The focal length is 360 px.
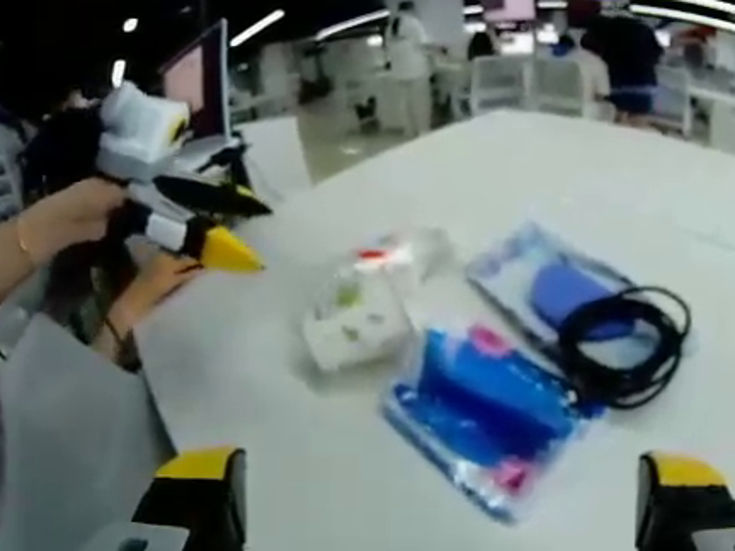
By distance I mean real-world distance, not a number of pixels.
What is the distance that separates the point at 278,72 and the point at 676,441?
5.666 m

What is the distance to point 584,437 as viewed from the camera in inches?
7.48

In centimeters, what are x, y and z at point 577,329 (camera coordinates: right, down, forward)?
(16.0, 4.0, 24.3)

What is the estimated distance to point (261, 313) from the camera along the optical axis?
1.306ft

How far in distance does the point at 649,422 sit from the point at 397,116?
14.018 ft

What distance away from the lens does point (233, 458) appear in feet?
0.307

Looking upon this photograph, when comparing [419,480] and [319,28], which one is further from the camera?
[319,28]

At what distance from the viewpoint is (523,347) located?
26.9 cm

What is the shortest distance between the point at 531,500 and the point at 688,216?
1.522 ft

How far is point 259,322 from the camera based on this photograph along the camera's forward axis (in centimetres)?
38.6

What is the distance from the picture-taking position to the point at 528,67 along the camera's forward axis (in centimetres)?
234.8

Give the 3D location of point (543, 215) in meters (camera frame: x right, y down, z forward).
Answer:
(0.229, -0.083, 0.434)

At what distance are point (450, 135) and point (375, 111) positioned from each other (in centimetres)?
387.5

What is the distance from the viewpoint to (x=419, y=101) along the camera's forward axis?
3.351 metres

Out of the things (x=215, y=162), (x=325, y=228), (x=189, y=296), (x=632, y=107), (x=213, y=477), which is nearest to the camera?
(x=213, y=477)

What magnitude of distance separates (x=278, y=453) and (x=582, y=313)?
10.41 inches

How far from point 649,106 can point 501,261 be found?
2636 millimetres

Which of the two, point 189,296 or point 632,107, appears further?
point 632,107

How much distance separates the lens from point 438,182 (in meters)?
0.593

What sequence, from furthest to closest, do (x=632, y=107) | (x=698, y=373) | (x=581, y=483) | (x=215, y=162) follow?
(x=632, y=107), (x=215, y=162), (x=698, y=373), (x=581, y=483)

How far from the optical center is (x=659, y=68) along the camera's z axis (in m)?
1.696

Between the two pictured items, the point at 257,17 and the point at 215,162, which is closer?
the point at 215,162

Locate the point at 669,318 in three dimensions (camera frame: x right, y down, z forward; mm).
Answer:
(236, 31, 211)
